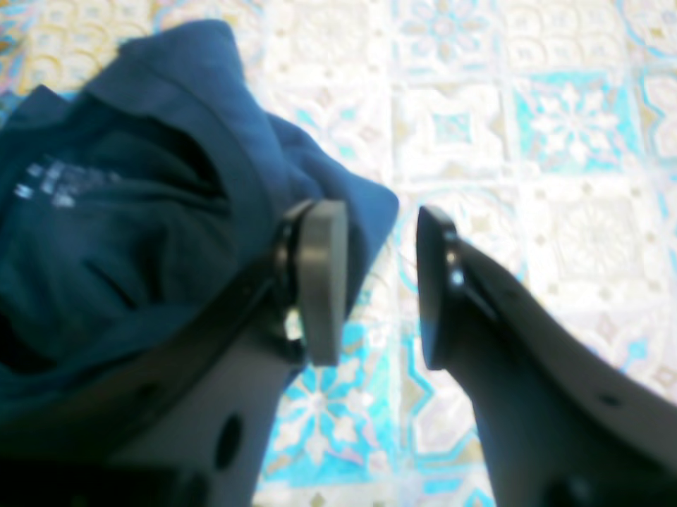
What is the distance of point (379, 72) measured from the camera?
278mm

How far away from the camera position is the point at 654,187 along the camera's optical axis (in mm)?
243

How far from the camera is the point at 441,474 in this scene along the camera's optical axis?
210mm

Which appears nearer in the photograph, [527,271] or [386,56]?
[527,271]

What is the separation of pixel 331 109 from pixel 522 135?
13.5 centimetres

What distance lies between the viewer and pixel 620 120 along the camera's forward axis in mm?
257

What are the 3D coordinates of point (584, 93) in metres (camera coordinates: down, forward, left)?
(-0.117, 0.264, -0.179)

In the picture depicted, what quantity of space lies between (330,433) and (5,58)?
34.4 centimetres

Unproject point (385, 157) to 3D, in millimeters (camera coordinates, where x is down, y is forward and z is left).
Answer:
(-65, 261, -33)

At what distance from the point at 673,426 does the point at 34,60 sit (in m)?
0.392

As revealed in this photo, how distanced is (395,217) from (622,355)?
161mm

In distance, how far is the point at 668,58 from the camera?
0.268m

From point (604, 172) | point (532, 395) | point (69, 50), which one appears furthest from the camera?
point (69, 50)

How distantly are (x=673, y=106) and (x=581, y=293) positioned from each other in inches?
6.42

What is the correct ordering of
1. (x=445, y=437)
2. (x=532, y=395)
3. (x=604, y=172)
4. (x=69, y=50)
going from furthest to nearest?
(x=69, y=50)
(x=604, y=172)
(x=445, y=437)
(x=532, y=395)

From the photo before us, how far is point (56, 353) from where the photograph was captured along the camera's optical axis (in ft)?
0.705

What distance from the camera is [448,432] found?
215mm

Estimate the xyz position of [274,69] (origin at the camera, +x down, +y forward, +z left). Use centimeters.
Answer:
(-13.3, 28.3, 4.5)

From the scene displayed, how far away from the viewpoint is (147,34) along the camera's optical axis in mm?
296

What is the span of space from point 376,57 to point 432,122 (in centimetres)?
6.6

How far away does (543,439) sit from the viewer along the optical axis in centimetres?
5.8

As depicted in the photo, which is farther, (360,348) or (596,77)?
(596,77)
